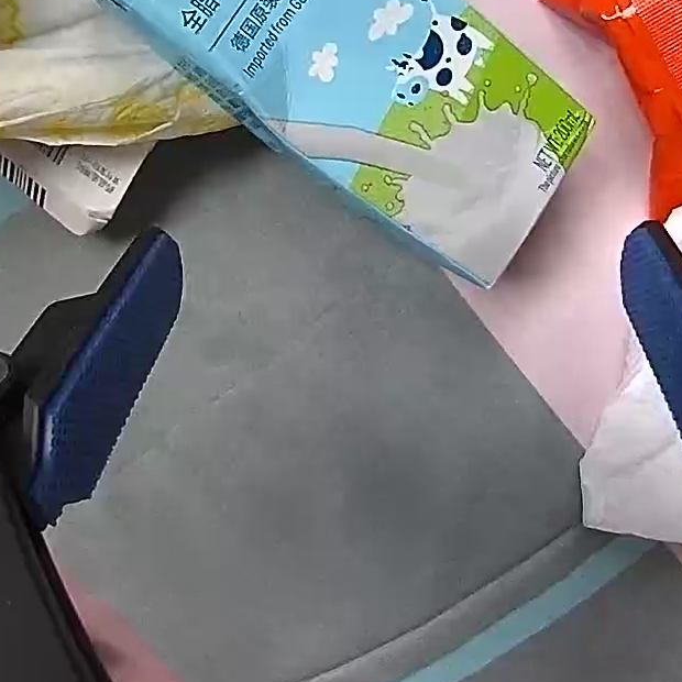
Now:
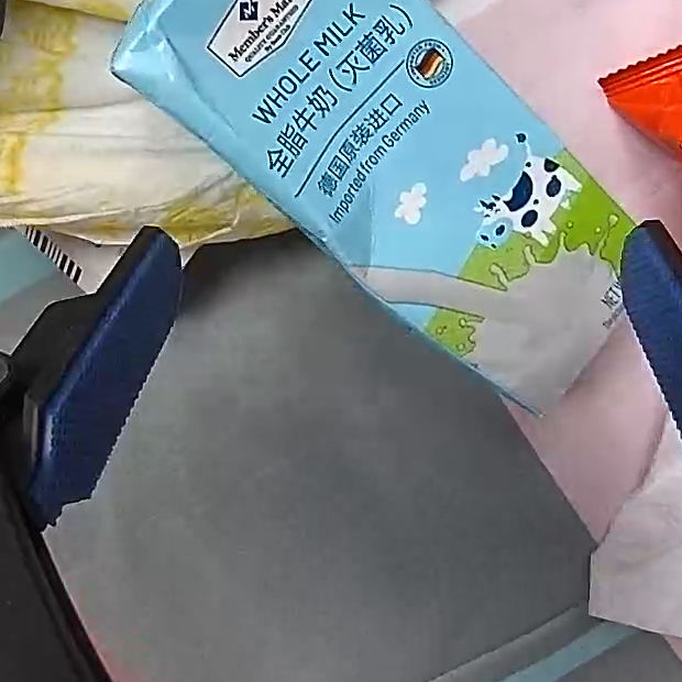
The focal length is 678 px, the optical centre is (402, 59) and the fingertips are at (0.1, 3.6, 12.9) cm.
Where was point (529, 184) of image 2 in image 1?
[439, 42]
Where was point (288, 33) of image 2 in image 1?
out of view
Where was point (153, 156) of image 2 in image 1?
[98, 61]
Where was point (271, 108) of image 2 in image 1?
out of view
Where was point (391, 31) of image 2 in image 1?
out of view
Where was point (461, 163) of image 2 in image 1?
[368, 22]
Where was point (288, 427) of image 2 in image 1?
[247, 338]
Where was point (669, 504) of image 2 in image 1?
[655, 400]
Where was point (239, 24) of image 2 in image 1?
out of view
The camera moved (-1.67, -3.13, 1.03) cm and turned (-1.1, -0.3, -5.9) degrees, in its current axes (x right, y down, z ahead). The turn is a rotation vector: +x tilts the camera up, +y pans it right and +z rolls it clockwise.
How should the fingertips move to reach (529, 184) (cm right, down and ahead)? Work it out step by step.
In image 1: (439, 42)
Lens distortion: small
Without the rotation = (439, 42) rotated by (1.1, 0.3, 5.9) degrees = (445, 33)
Parallax in y = 33 - 184 = -151 px
Pixels from centre = 33 - 59 = -26 px
Depth = (focal length * move down - pixels from centre * move ahead) / parallax = (678 * (-3.13) - (-26) * 1.03) / (-151) = (-2122.14 - (-26.78)) / (-151) = -2095.36 / (-151) = 13.9 cm
Right of the camera = (x - centre x) * depth / focal length = (529 - 402) * 13.9 / 678 = 2.6 cm
Down from the camera = (y - centre y) * depth / focal length = (184 - 59) * 13.9 / 678 = 2.6 cm
Offset = (right, down, depth) - fingertips = (2.6, 2.6, 13.9) - (0.1, 3.6, 12.9) = (2.5, -1.0, 1.0) cm
Would the fingertips close on that exact spot? maybe
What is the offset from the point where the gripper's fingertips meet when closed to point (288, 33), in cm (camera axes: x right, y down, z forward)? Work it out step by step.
In image 1: out of view, so can't triangulate
Estimated depth: about 11.6 cm
Right of the camera = (x - centre x) * depth / focal length = (288 - 402) * 11.6 / 678 = -2.0 cm
Down from the camera = (y - centre y) * depth / focal length = (33 - 59) * 11.6 / 678 = -0.4 cm
Offset = (right, down, depth) - fingertips = (-2.0, -0.4, 11.6) - (0.1, 3.6, 12.9) = (-2.1, -4.0, -1.3) cm
Would the fingertips close on that exact spot? no
